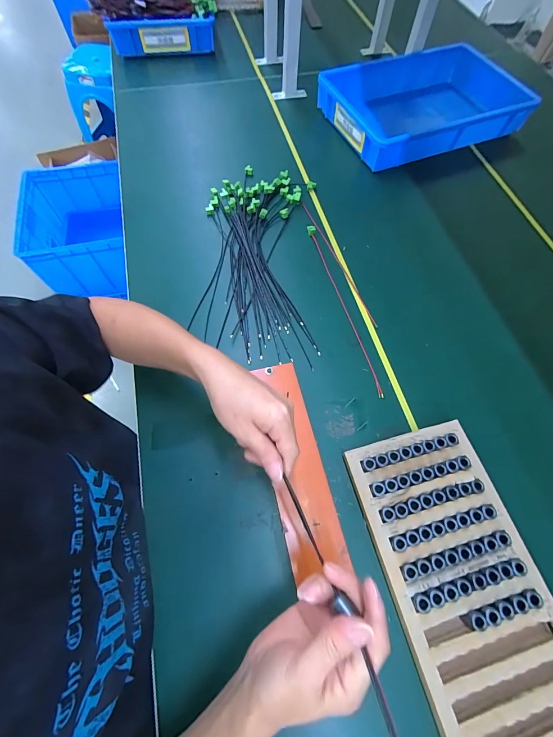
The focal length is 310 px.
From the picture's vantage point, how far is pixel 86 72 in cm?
118.8

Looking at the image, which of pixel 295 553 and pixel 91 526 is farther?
pixel 295 553

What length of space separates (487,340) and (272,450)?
1.730ft

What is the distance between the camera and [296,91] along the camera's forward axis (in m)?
0.815

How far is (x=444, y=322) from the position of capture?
1.994ft

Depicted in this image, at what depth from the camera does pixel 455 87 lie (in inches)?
32.87

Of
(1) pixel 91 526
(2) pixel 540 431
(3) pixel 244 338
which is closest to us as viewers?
(1) pixel 91 526

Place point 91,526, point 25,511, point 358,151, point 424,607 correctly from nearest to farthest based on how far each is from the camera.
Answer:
point 25,511 < point 91,526 < point 424,607 < point 358,151

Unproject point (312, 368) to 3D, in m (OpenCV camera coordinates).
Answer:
(0.057, 0.000, 0.502)

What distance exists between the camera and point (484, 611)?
0.349m

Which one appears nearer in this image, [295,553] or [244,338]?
[295,553]

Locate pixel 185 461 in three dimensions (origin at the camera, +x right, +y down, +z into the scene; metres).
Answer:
(-0.126, 0.129, 0.436)

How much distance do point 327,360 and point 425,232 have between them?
370 mm

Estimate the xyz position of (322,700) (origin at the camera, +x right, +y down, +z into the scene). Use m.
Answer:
(0.034, 0.250, 0.236)

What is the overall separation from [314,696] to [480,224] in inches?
32.27

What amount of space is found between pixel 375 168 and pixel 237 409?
67.1 centimetres

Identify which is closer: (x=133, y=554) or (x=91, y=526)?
(x=91, y=526)

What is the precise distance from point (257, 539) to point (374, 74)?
3.479ft

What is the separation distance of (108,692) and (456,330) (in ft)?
2.275

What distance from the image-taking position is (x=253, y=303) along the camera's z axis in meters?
0.549

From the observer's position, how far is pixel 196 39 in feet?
2.684

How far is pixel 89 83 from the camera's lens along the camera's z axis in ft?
3.848

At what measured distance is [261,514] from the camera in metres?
0.408
